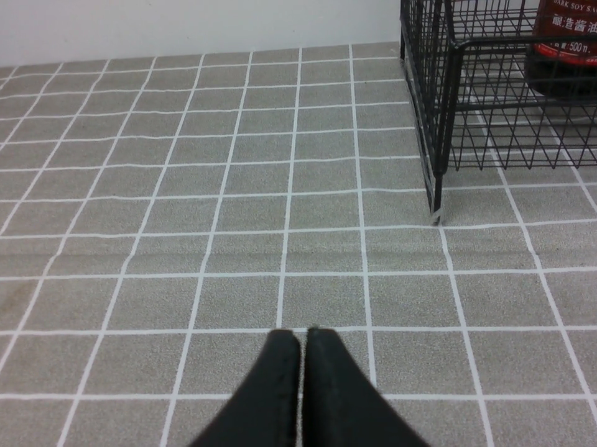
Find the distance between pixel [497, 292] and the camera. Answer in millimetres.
The depth is 303 millimetres.
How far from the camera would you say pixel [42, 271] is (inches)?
That's 13.0 inches.
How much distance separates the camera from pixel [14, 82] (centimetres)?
Close to 53.3 centimetres.
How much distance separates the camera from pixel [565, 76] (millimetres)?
Close to 376 millimetres.
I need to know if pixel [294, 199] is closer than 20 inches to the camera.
Yes
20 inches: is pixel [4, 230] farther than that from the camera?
No
